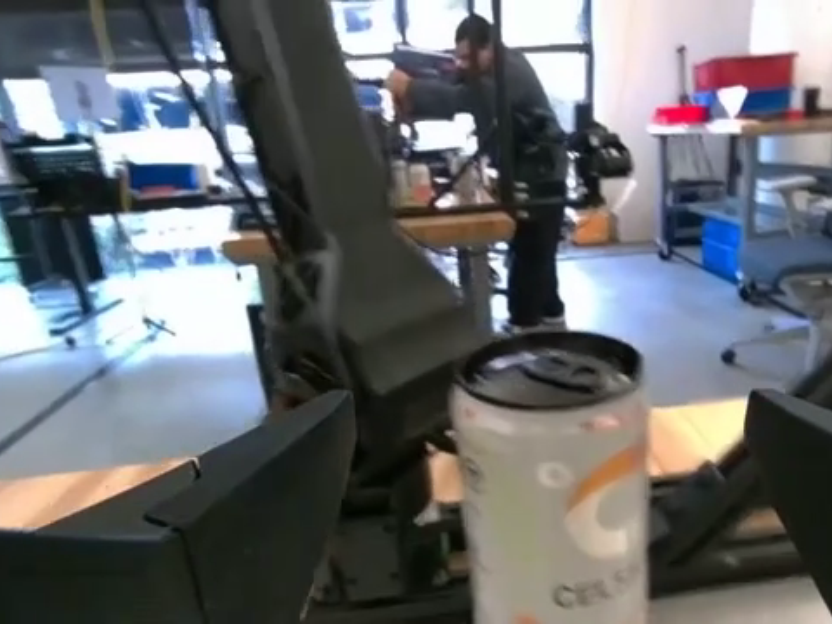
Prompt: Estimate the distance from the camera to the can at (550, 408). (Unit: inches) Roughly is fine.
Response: The camera is 6 in from the can at (550, 408).

